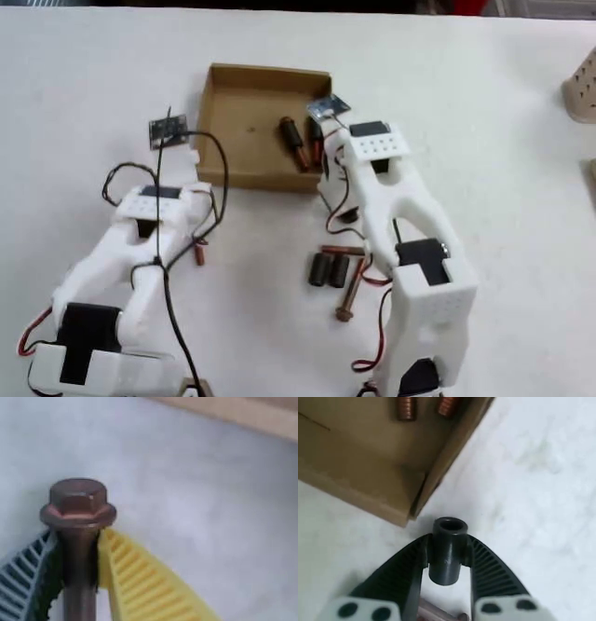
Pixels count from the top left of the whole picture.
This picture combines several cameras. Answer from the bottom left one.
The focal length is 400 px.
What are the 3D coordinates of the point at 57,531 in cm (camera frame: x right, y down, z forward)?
(-2.6, 0.7, 11.4)

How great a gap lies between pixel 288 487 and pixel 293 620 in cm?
4.7

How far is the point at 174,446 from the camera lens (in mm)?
128

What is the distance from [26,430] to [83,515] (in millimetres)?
32

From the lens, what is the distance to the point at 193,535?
0.448ft

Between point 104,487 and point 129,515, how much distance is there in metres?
0.02

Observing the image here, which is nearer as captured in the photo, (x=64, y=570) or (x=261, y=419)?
(x=261, y=419)

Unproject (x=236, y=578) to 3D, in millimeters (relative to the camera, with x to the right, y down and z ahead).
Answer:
(29, 23, 143)

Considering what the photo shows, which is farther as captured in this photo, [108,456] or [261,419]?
[108,456]

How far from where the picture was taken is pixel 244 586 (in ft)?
0.47

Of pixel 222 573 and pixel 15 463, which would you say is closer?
pixel 15 463

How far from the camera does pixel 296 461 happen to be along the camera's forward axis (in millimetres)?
138

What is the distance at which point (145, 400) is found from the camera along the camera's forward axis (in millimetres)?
123

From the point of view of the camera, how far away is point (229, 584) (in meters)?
0.14

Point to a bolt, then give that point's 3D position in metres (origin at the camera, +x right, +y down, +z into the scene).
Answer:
(78, 506), at (-0.019, -0.001, 0.111)

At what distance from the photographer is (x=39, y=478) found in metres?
0.12

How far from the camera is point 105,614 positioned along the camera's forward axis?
0.14 meters
